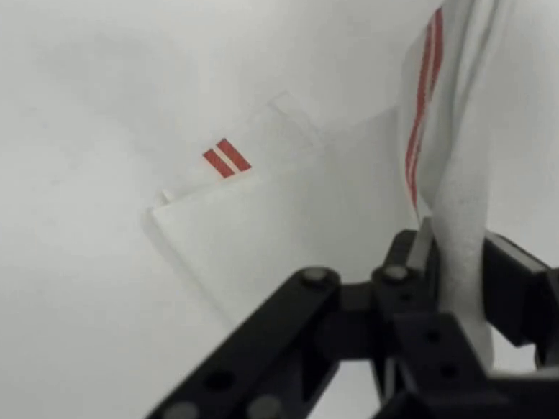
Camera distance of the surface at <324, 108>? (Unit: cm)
43.0 cm
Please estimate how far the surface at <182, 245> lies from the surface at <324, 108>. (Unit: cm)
17.0 cm
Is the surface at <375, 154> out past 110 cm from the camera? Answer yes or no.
no
